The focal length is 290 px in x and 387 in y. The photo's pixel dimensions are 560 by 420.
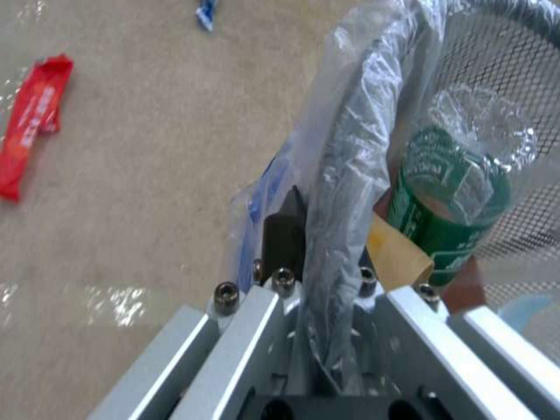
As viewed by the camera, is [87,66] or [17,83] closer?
[17,83]

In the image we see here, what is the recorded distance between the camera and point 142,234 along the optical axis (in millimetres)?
478

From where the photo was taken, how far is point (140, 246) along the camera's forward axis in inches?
18.51

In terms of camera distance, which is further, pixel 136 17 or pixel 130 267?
pixel 136 17

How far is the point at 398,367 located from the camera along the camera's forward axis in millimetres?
80

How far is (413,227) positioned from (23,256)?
52.4 cm

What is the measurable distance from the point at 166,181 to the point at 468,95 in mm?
492

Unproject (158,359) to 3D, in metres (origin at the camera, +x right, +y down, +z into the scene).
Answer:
(-0.030, 0.027, 0.069)

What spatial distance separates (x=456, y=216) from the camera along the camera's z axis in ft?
0.460

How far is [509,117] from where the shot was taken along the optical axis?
14.0cm

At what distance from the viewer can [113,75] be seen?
0.575 metres

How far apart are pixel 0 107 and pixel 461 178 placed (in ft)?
2.225

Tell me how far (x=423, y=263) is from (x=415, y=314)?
7.0cm

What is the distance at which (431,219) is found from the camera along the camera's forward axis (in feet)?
0.478

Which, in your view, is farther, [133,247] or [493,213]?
[133,247]

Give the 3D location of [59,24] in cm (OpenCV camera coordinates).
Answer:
(-45.6, -28.2, 57.9)

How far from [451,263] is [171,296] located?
0.413 m

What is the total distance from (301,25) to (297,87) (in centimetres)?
19.2

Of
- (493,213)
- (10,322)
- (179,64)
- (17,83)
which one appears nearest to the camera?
(493,213)

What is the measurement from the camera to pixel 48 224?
441 mm

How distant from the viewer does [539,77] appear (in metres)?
0.134

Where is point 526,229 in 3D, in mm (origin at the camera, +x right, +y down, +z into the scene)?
(153, 10, 179)

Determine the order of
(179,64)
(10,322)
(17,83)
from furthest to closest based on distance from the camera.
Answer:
(179,64), (17,83), (10,322)
